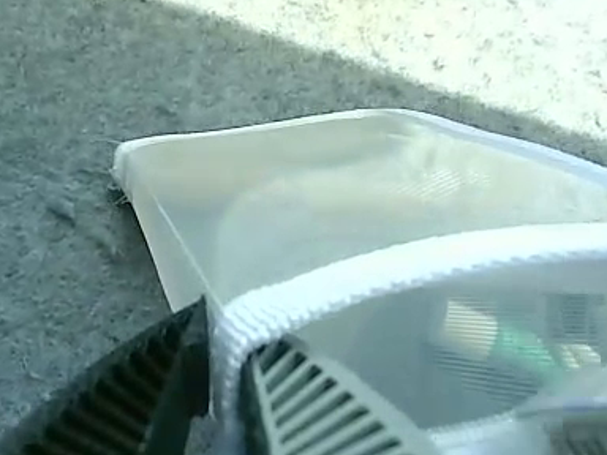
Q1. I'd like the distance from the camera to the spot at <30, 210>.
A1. 29.7 cm

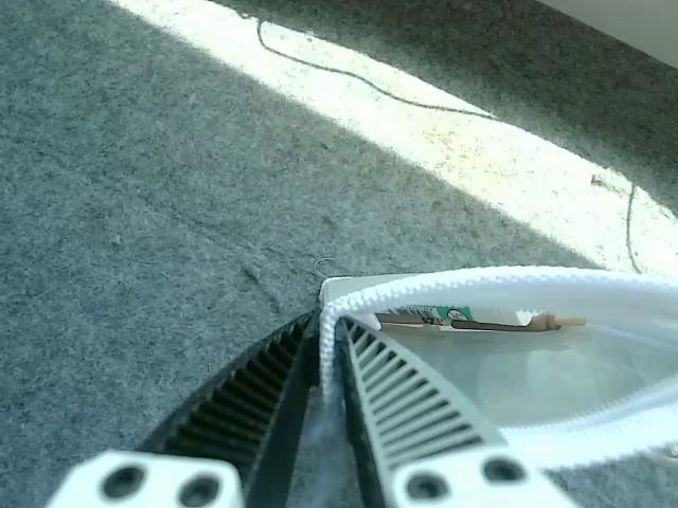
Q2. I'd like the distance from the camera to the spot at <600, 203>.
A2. 36.1 cm

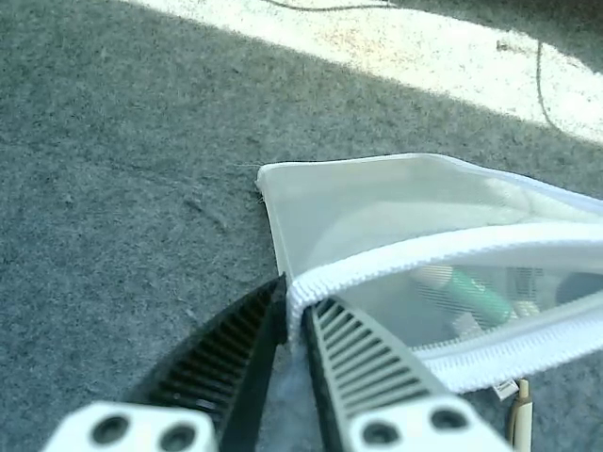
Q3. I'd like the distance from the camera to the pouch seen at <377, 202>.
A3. 29.0 cm

